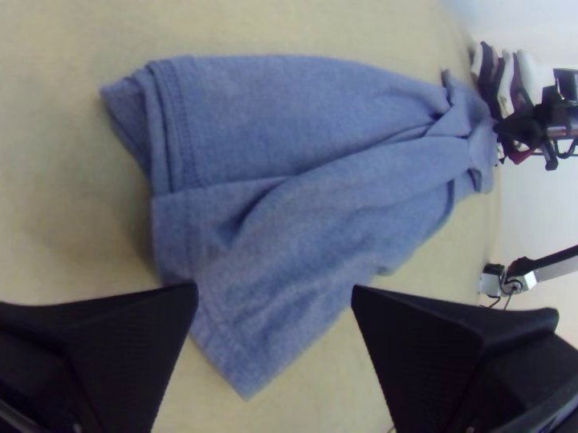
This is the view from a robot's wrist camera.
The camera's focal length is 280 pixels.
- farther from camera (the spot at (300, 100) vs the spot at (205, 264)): The spot at (300, 100).
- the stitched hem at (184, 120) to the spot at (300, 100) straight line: 84 mm.
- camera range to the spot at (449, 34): 412 mm.
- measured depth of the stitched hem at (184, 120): 116 mm.
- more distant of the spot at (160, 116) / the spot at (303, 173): The spot at (303, 173).
